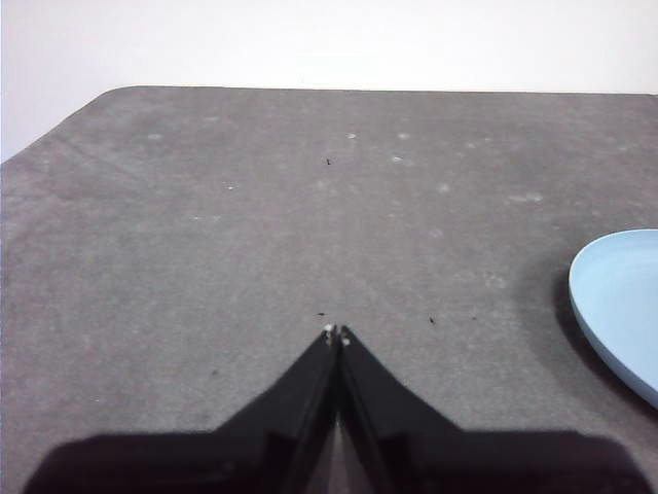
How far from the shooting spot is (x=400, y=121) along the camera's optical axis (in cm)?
63.1

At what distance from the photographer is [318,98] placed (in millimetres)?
706

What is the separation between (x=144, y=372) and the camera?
0.875ft

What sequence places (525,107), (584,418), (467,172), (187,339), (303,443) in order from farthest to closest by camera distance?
(525,107) → (467,172) → (187,339) → (584,418) → (303,443)

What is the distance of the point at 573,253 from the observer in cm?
37.8

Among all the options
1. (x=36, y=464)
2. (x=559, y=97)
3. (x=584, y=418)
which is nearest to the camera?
(x=36, y=464)

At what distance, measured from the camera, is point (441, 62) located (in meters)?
0.73

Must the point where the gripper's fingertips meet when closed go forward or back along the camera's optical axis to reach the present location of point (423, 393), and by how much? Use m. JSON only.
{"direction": "forward", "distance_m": 0.126}

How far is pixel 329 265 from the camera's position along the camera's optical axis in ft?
1.17

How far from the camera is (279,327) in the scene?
0.978 ft

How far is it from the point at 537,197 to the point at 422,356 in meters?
0.26

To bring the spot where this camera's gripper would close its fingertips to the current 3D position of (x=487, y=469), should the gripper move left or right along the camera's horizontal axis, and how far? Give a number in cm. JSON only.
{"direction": "right", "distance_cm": 1.7}

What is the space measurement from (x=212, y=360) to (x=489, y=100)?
60.8 cm

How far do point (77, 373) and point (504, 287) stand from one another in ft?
0.92

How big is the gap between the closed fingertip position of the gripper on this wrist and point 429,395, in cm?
14.5

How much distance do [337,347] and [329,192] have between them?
348mm

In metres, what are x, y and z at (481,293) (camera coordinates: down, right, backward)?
(0.033, 0.102, -0.332)

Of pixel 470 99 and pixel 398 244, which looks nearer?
pixel 398 244

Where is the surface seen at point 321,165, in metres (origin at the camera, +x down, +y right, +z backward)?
(-0.090, -0.017, -0.510)

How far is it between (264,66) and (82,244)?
1.516 ft

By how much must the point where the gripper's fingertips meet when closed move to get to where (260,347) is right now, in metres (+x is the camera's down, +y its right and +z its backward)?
(0.034, -0.047, -0.151)

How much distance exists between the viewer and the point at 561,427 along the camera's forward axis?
0.24 m

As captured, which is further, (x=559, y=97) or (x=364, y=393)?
(x=559, y=97)

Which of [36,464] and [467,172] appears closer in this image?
[36,464]

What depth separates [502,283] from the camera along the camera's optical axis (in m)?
0.34

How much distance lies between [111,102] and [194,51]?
147 millimetres

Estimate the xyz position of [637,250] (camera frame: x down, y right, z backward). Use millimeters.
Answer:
(2, 231, -361)
